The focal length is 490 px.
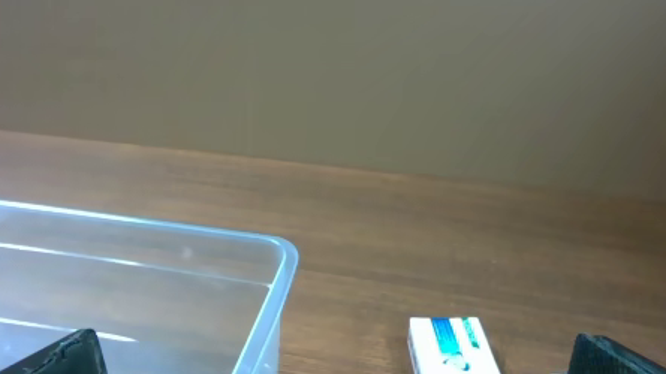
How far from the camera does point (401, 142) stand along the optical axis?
0.616m

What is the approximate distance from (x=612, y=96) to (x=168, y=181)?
0.530 m

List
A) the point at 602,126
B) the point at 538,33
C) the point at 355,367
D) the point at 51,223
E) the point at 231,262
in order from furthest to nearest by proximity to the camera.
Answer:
the point at 602,126, the point at 538,33, the point at 355,367, the point at 51,223, the point at 231,262

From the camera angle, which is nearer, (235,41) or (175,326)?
(175,326)

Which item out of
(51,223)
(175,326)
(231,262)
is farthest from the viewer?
(175,326)

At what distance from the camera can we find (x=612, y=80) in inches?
21.24

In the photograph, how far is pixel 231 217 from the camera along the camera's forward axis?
0.518 m

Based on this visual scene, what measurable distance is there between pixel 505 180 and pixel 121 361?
1.568 ft

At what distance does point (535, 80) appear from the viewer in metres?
0.554

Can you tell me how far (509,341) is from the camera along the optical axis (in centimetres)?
37.0

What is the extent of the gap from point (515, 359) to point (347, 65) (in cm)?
37.5

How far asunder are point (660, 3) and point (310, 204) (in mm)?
434

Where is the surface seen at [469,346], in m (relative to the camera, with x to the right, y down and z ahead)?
(0.094, 0.109, 0.331)

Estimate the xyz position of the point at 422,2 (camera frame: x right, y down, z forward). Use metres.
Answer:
(0.101, -0.207, 0.534)

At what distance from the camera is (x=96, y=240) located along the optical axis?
0.993ft

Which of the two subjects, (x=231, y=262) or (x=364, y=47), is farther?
(x=364, y=47)

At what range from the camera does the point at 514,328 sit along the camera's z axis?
38.2 centimetres

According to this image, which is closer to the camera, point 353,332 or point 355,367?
point 355,367

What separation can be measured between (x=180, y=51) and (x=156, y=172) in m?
0.154

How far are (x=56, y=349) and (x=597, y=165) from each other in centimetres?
63.2

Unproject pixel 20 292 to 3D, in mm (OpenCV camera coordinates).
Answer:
(-217, 73, 344)

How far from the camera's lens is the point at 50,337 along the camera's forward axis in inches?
13.90

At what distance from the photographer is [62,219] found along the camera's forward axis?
0.302 meters
